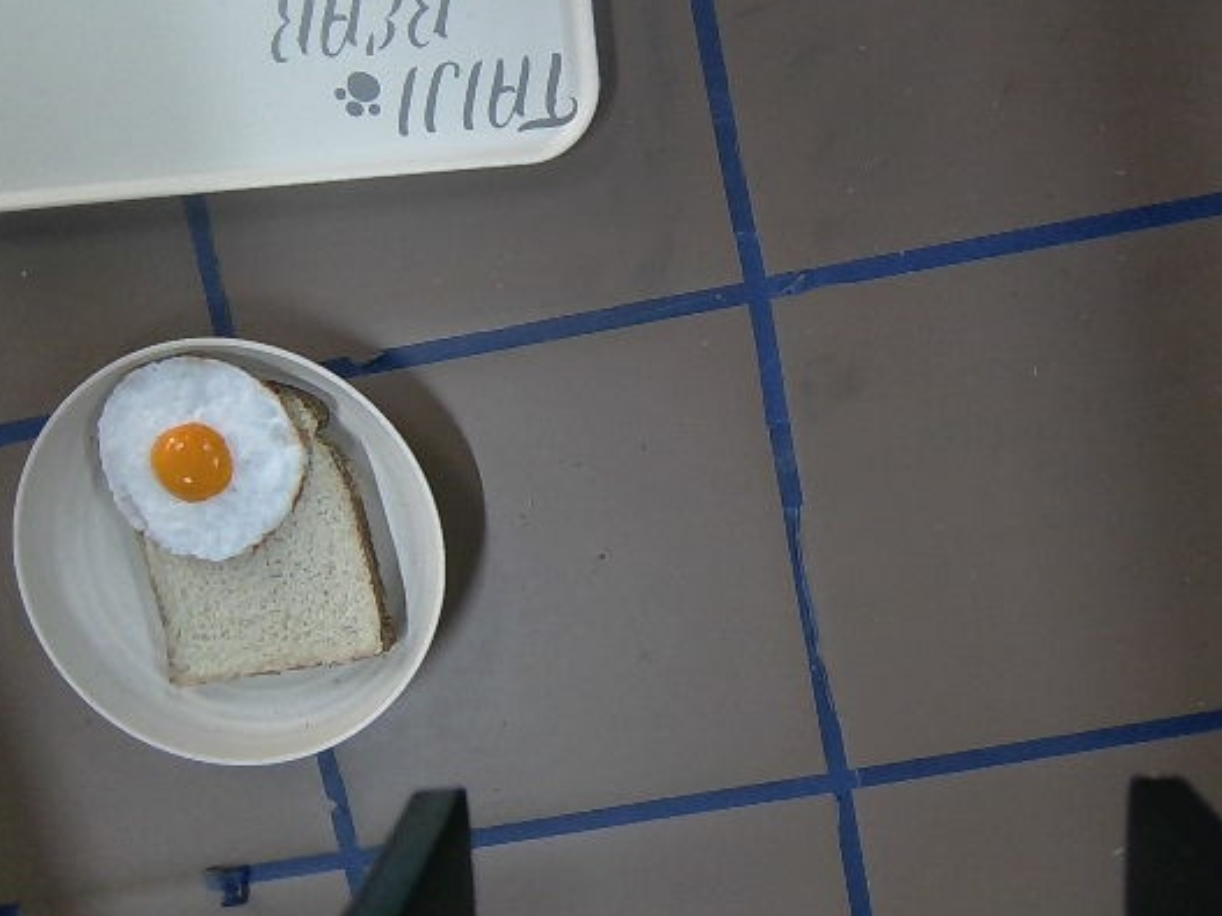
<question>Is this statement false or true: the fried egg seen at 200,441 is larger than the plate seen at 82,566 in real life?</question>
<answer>false</answer>
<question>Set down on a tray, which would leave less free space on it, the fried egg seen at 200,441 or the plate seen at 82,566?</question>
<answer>the plate</answer>
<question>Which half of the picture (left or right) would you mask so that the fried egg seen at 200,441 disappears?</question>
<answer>left</answer>
